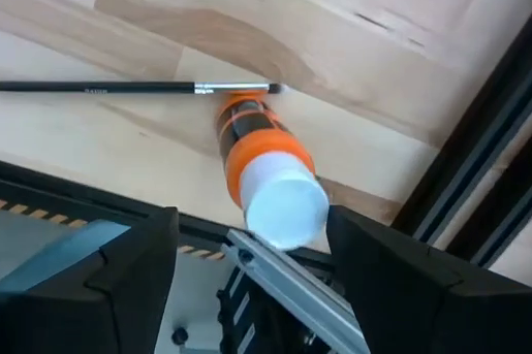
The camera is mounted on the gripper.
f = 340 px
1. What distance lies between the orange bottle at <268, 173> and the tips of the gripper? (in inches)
Something like 0.6 inches.
